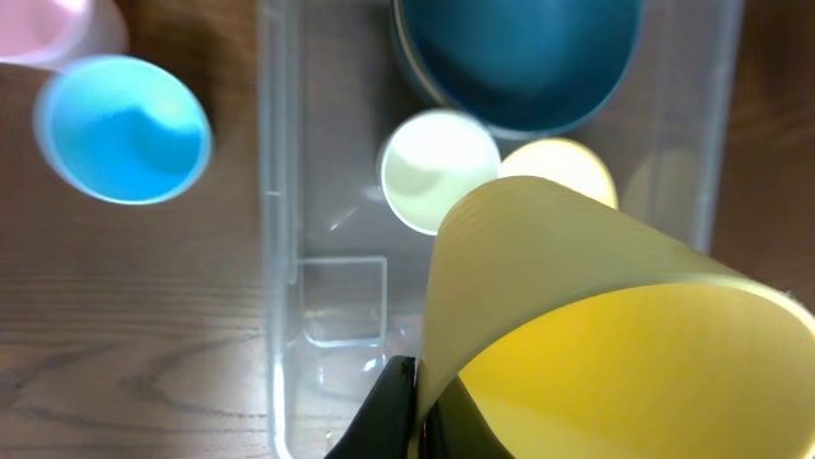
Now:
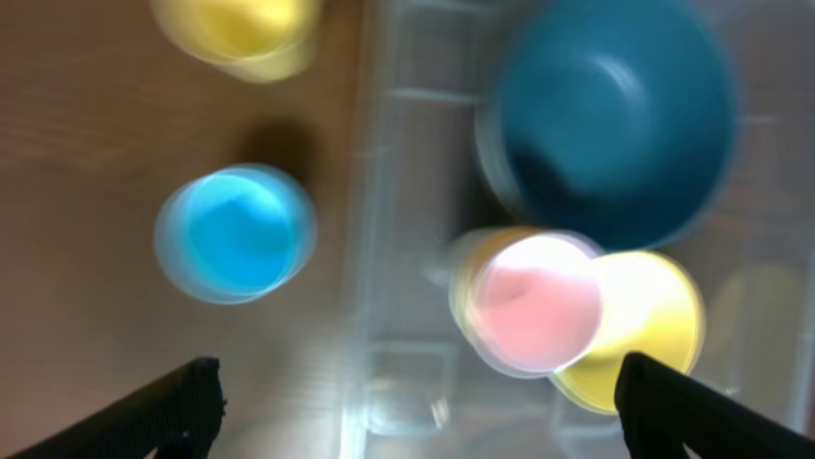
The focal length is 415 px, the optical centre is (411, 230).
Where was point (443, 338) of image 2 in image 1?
[375, 252]
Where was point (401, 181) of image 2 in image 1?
[315, 84]
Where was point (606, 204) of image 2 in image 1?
[524, 95]
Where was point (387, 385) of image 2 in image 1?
[322, 300]
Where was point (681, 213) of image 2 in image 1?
[593, 92]
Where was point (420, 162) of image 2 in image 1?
[334, 62]
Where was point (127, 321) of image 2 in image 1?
[15, 258]
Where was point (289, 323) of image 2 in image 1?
[209, 244]
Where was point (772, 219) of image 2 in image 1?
[675, 112]
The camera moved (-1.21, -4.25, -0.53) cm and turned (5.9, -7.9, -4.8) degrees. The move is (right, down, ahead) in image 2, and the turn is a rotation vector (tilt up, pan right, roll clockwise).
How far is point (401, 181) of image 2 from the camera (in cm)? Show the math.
In image 1: (315, 84)
Lens distortion: small
Corrected for the turn = (315, 84) rotated by (-5.9, 7.9, 4.8) degrees = (386, 128)
Parallax in y = 128 − 181 = -53 px
Pixels from centre = 128 − 230 = -102 px
Depth = (focal length × move down − pixels from centre × move ahead) ÷ parallax = (415 × (-4.25) − (-102) × (-0.53)) ÷ (-53) = (-1763.75 − 54.06) ÷ (-53) = -1817.81 ÷ (-53) = 34.3 cm
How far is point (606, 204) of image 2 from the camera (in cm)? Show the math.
In image 1: (524, 95)
Lens distortion: small
Corrected for the turn = (524, 95) rotated by (-5.9, 7.9, 4.8) degrees = (594, 148)
Parallax in y = 148 − 204 = -56 px
Pixels from centre = 148 − 230 = -82 px
Depth = (focal length × move down − pixels from centre × move ahead) ÷ parallax = (415 × (-4.25) − (-82) × (-0.53)) ÷ (-56) = (-1763.75 − 43.46) ÷ (-56) = -1807.21 ÷ (-56) = 32.3 cm
